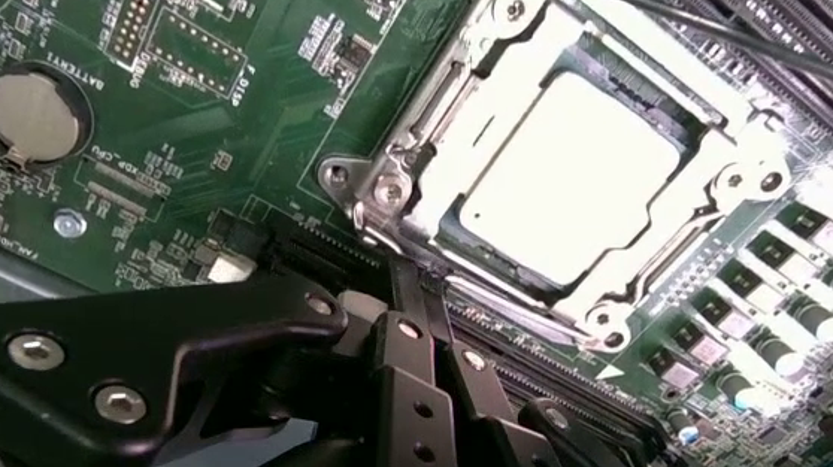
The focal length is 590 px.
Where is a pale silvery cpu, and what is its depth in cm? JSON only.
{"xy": [566, 178], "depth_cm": 14.0}
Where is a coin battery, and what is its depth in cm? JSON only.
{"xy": [33, 115], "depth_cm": 13.1}
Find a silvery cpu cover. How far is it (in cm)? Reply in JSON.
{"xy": [723, 193], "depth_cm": 14.4}
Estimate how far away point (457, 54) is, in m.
0.127
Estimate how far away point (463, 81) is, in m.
0.129
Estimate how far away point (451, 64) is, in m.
0.127
